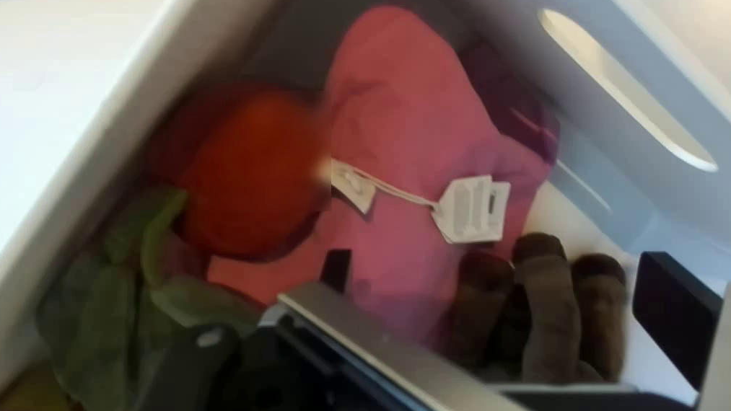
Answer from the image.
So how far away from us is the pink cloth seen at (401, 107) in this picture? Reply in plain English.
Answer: The distance between the lens and the pink cloth seen at (401, 107) is 0.254m.
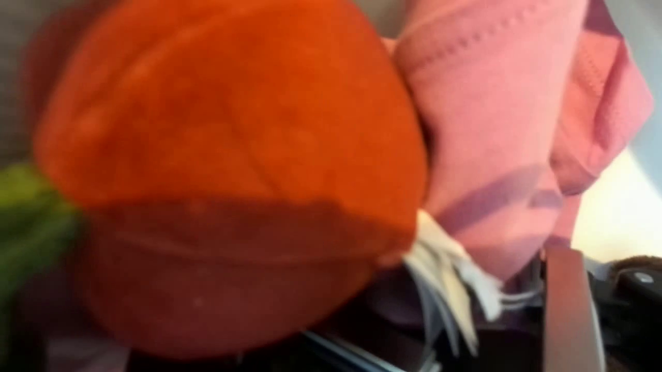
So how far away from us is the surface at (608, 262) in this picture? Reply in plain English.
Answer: The distance between the lens and the surface at (608, 262) is 0.176m.
